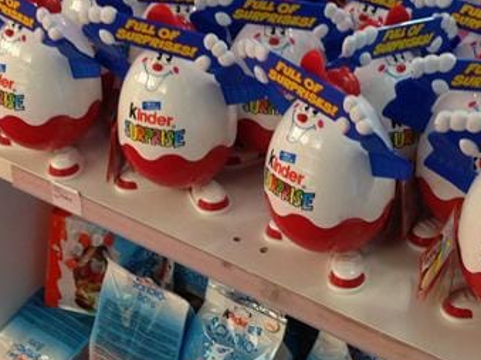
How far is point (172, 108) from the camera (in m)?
1.05
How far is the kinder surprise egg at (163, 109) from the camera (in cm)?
111.2
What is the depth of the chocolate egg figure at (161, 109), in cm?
111.2
